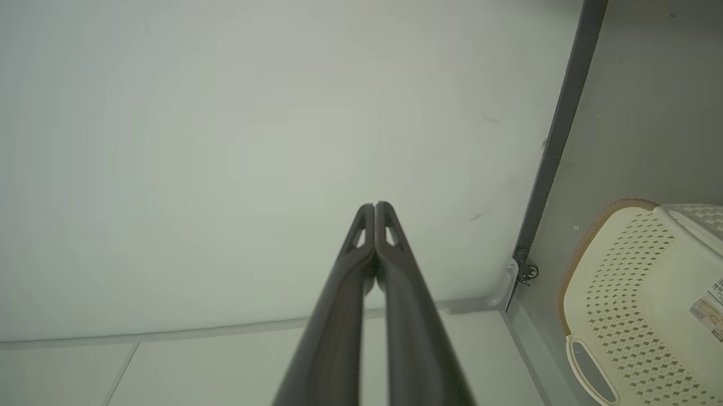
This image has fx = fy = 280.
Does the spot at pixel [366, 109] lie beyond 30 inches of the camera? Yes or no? no
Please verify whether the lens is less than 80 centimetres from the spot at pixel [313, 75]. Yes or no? yes
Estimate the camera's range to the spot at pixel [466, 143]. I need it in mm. 567 millimetres.
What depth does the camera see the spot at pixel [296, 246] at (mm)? The depth is 615 millimetres.
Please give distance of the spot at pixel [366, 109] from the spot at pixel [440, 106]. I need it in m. Roughly 0.142 metres.
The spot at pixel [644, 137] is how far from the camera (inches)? Depth: 16.3 inches.
